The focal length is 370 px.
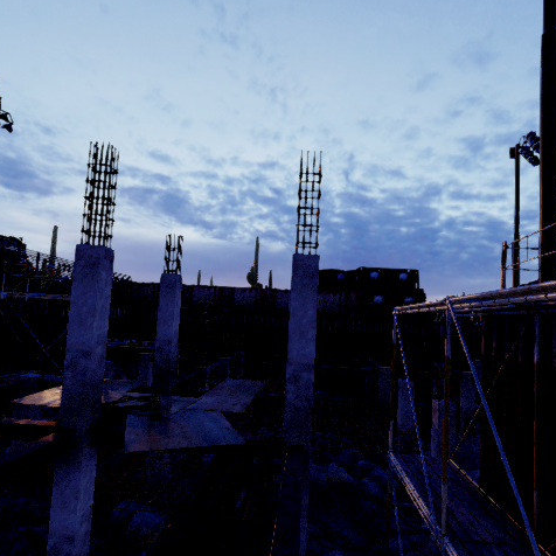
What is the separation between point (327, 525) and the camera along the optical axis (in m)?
11.4

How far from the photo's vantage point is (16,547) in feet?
32.8

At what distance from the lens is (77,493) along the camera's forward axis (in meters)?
8.12

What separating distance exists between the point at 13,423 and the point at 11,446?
6624 millimetres

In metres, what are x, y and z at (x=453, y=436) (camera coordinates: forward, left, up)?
(12.24, -5.99, -5.43)

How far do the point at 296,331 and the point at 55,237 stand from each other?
4820cm

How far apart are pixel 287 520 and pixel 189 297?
32.6 meters

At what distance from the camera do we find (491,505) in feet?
23.6

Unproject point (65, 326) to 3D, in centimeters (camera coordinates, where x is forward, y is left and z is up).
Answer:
(2475, 1378, -328)

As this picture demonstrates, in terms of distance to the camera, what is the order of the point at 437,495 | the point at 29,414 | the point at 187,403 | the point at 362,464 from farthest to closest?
the point at 362,464 > the point at 29,414 > the point at 187,403 > the point at 437,495

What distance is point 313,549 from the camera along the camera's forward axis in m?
9.73

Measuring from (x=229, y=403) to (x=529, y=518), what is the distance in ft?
25.6

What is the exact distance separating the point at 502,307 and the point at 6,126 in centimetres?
2578

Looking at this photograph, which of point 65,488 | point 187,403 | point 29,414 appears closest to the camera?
point 65,488

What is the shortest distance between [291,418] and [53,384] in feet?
34.3

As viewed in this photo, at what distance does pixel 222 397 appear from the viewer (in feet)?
39.7

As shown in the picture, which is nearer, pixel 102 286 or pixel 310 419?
pixel 310 419

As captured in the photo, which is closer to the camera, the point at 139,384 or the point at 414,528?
the point at 414,528

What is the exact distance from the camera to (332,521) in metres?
11.6

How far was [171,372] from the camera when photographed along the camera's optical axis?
13.4m

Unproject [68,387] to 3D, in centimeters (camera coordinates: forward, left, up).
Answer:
(843, 468, -249)

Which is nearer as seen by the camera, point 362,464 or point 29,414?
point 29,414

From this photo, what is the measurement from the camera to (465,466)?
17.6m
